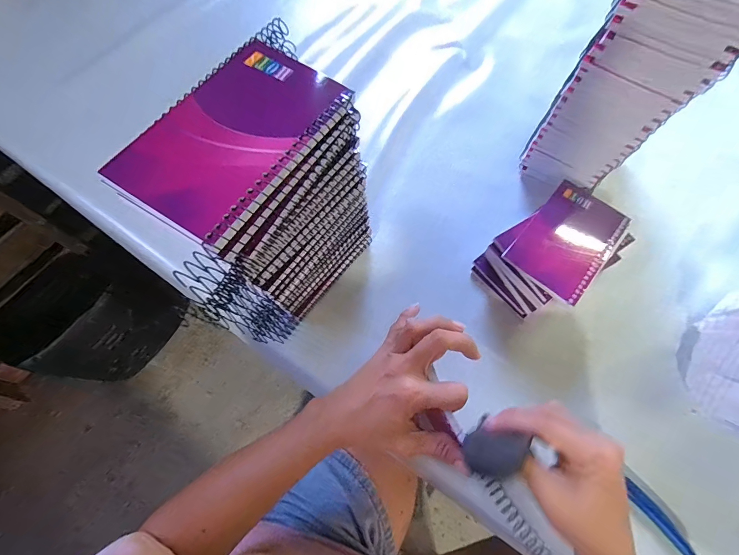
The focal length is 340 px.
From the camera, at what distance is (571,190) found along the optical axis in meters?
0.37

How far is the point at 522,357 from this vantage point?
0.36m

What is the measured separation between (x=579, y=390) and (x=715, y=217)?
1.074 ft

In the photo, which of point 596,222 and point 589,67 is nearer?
point 589,67

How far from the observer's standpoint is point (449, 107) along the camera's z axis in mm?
500

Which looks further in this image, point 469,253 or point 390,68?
point 390,68

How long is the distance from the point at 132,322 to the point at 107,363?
0.13 meters

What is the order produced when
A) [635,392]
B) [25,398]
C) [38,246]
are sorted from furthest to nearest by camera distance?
[25,398]
[38,246]
[635,392]

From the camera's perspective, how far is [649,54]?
274 millimetres

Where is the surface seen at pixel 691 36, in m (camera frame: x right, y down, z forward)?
(0.235, -0.176, 0.252)

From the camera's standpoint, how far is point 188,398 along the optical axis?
1065 millimetres

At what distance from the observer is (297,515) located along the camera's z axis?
0.41 meters

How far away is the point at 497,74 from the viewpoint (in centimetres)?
52.9

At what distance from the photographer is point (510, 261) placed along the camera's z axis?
1.130 ft

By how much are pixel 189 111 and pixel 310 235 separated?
0.11 meters

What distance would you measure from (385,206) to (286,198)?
0.24 meters

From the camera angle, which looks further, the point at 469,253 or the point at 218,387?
the point at 218,387

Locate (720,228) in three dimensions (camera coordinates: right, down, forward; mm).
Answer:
(448, -63, 440)

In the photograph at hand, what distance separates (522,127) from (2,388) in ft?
4.58

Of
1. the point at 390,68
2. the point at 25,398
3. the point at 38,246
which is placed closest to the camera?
the point at 390,68

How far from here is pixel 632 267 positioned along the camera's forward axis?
400 mm

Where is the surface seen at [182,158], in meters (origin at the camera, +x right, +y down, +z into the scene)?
(-0.104, -0.066, 0.192)

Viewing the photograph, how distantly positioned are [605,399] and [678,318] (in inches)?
5.30
